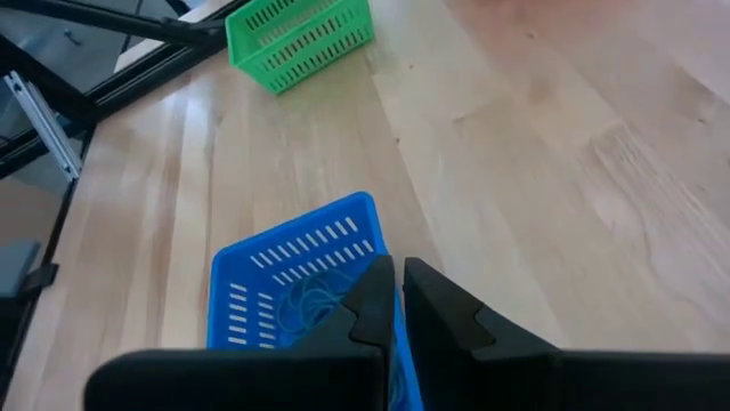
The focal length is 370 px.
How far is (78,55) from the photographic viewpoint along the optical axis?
10.601 feet

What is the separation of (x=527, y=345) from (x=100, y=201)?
0.516 metres

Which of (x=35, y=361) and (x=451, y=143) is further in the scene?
(x=35, y=361)

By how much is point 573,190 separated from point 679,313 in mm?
82

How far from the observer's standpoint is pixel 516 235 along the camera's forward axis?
0.225 meters

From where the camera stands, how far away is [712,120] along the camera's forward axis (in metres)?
0.213

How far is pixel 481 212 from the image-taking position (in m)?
0.242

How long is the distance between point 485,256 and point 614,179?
0.289 feet

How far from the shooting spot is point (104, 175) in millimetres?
471

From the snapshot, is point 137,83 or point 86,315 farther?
point 137,83

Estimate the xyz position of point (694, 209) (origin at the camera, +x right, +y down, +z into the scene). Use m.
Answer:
(0.174, 0.002, 0.194)

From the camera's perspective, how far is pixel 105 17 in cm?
45.2

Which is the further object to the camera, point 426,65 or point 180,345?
point 426,65

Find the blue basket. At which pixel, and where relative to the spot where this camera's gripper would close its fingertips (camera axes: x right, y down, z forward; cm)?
[299, 257], offset (-5.5, 1.5, 13.6)

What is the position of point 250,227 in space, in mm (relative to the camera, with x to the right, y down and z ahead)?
(-100, 18, 320)

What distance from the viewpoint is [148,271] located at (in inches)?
13.57

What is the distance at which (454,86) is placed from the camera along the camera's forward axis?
0.305m

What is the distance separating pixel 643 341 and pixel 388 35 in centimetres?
33.0
